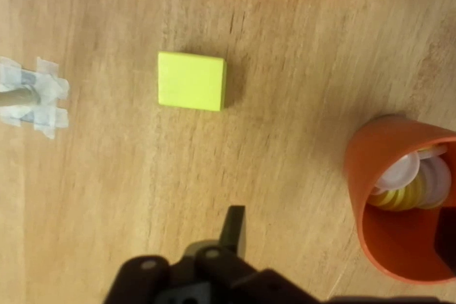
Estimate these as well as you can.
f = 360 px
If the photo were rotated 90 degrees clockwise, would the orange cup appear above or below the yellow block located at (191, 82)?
Below
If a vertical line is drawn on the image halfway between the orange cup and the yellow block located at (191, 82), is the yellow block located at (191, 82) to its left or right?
Left
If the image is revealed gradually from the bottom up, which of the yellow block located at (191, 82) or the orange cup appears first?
The orange cup
